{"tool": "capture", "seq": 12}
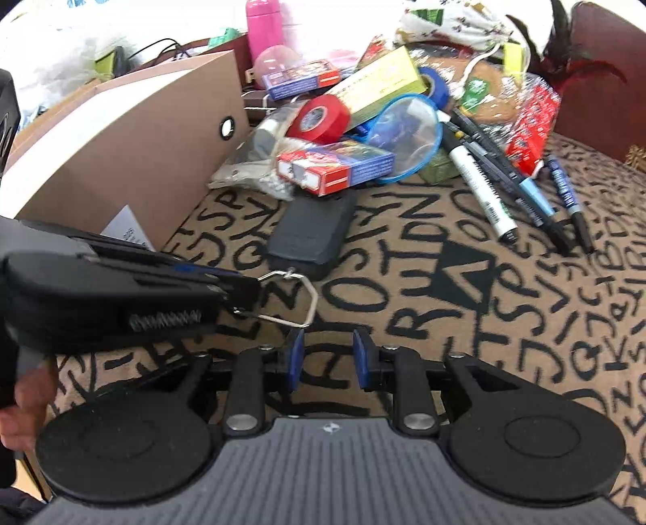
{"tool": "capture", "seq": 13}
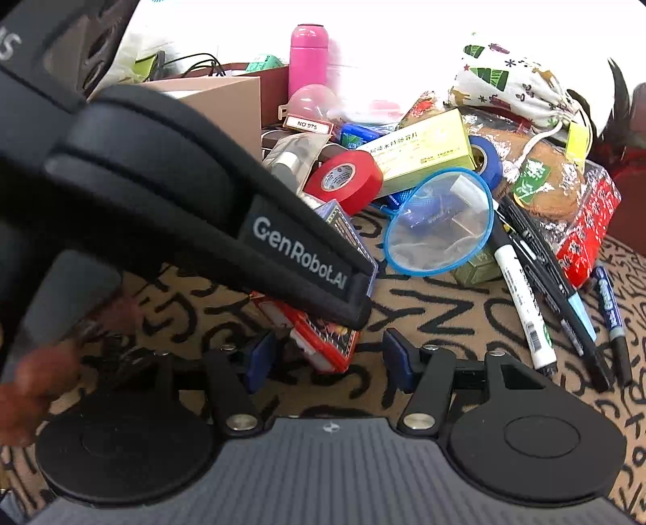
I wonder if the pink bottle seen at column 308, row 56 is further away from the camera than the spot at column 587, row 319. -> Yes
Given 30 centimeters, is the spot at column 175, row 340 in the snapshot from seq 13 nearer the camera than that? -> Yes
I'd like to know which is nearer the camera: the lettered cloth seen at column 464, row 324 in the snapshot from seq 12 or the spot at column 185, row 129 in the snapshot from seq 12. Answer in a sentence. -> The closer one is the lettered cloth seen at column 464, row 324 in the snapshot from seq 12.
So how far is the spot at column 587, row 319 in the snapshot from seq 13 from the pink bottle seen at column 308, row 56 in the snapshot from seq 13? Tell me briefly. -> ~51.2 centimeters
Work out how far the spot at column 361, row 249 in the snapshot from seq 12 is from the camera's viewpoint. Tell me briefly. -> 22.0 centimeters.
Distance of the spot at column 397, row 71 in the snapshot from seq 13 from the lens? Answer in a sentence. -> The spot at column 397, row 71 in the snapshot from seq 13 sits about 40.8 centimeters away.
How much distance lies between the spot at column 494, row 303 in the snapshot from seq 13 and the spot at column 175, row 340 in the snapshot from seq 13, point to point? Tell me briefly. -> I get 22.0 centimeters.
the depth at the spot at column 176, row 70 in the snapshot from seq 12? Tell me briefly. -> 26.8 centimeters, roughly.
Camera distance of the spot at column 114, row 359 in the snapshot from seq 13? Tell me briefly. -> I'd estimate 14.7 centimeters.
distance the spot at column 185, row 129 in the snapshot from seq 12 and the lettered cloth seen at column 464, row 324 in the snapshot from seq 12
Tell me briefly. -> About 26.5 centimeters apart.
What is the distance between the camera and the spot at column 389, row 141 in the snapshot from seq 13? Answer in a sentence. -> The camera is 28.7 centimeters from the spot at column 389, row 141 in the snapshot from seq 13.
